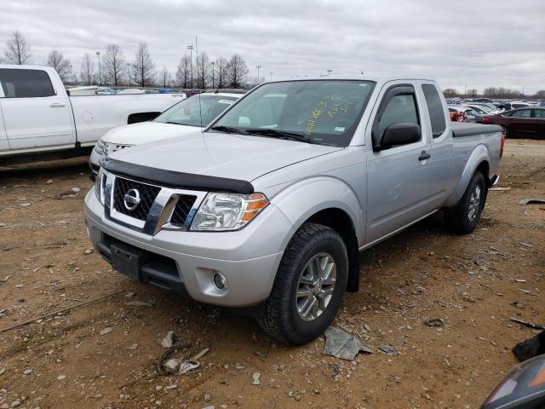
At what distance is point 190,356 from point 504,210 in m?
5.66

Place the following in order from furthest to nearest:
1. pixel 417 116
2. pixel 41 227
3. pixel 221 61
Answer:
pixel 221 61, pixel 41 227, pixel 417 116

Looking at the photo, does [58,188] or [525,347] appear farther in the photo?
[58,188]

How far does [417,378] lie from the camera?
8.96 ft

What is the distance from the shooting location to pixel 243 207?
8.27ft

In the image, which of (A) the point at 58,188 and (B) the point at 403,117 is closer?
(B) the point at 403,117

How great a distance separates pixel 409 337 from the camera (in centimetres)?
318

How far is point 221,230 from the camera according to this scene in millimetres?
2504

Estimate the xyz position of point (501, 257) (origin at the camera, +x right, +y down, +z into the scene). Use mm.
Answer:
(2449, 568, 4773)

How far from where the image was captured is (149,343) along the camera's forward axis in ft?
9.98

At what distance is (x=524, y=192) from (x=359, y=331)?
21.2ft

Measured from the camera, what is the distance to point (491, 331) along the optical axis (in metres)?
3.29

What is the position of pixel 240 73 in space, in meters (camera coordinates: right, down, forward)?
(-4.45, -18.20, 62.28)

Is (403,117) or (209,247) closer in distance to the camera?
(209,247)

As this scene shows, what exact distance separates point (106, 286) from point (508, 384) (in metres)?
3.15

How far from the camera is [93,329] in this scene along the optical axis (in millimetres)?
3203

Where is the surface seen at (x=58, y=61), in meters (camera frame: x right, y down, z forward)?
(-25.92, -17.26, 54.12)

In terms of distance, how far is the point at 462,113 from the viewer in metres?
18.6

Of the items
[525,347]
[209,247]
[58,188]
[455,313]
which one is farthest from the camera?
[58,188]

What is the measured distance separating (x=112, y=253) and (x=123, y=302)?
835 millimetres

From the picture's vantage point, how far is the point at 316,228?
2.87 metres

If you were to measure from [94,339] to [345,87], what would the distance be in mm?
2749

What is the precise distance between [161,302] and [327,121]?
1964 mm
